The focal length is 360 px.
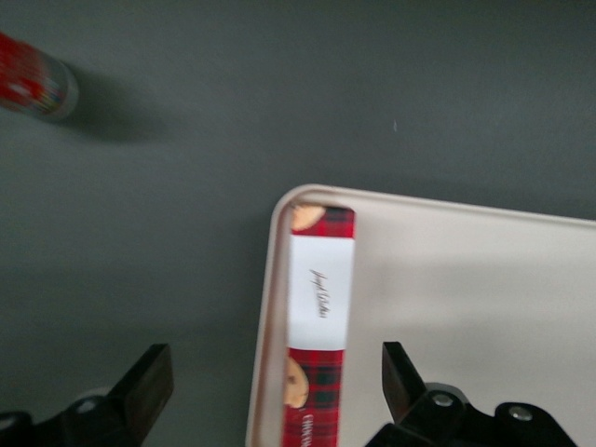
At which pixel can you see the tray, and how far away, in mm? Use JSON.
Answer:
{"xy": [484, 306], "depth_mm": 284}

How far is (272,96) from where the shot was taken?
26.5 centimetres

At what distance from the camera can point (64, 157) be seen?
0.266 metres

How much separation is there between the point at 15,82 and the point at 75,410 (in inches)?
8.28

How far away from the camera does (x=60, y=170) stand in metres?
0.267

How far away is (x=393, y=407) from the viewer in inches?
5.05

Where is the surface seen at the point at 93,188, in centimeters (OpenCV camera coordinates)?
(-15.5, -3.0, 27.0)

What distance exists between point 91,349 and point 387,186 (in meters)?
0.265

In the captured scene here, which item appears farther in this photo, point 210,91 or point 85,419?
point 210,91

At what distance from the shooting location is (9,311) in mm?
280

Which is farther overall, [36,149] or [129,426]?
[36,149]

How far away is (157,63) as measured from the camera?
0.855 feet

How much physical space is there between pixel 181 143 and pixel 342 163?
121 millimetres

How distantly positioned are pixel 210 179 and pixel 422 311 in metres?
0.193

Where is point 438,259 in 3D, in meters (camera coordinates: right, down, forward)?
(0.106, 0.024, 0.279)

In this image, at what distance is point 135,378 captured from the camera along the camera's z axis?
0.397ft

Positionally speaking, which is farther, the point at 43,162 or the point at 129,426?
the point at 43,162

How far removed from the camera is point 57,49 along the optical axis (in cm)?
26.0
